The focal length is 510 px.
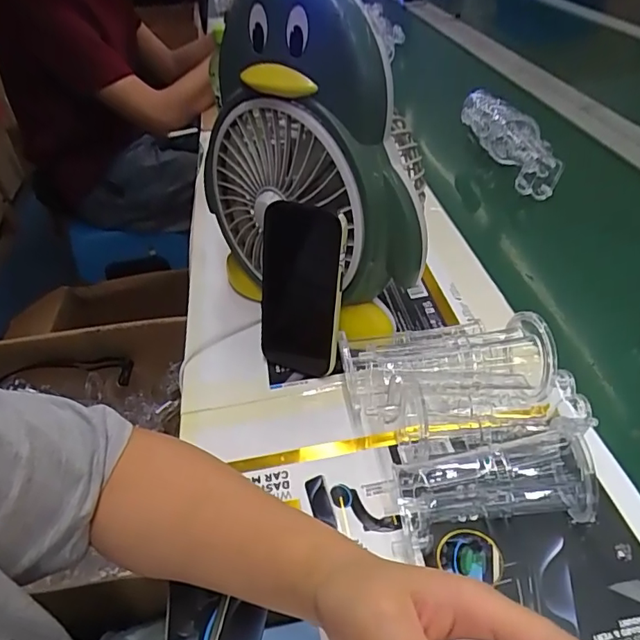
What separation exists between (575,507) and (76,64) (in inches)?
45.94

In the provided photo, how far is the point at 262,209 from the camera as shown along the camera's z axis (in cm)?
46.7

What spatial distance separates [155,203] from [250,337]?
0.923 m

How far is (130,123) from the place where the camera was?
1.108 meters

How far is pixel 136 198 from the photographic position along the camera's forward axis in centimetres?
131.0

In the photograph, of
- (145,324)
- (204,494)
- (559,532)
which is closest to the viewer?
(204,494)

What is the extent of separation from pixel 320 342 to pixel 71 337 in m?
0.457

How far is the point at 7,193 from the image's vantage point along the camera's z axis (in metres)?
2.493

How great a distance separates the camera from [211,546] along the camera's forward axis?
28.3cm

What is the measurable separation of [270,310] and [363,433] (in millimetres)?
210

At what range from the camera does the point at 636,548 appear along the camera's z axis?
0.327 meters

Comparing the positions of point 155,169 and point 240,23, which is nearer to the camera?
point 240,23

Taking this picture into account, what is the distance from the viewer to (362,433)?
42.2cm

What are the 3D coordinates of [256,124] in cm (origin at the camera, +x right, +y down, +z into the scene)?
(-5.5, -16.8, 45.9)

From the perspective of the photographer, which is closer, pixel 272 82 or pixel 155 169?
pixel 272 82

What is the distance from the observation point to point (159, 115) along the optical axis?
3.582 feet

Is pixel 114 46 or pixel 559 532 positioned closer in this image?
pixel 559 532

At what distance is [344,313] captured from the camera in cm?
49.7

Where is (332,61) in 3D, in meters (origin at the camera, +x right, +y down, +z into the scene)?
(0.009, -0.189, 0.393)

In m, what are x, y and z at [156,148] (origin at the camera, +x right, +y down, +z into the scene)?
(-0.403, -0.417, 1.303)

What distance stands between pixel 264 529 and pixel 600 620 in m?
0.211

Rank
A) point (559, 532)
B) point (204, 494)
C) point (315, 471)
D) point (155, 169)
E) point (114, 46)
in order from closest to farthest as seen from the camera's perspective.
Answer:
1. point (204, 494)
2. point (559, 532)
3. point (315, 471)
4. point (114, 46)
5. point (155, 169)

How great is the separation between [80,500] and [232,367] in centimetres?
20.3
